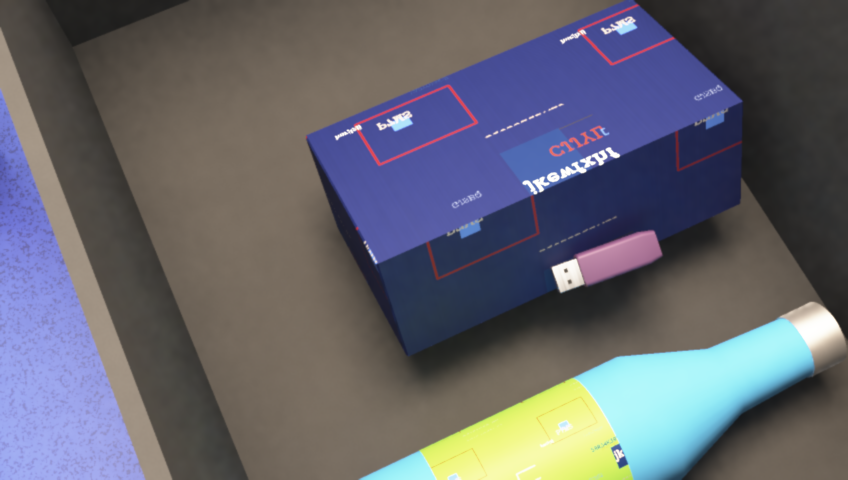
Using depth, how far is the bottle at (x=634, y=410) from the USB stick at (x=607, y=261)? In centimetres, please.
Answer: Approximately 6.9 cm.
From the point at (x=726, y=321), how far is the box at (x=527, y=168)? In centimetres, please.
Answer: That's roughly 14.0 cm.
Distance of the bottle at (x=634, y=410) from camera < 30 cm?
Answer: No
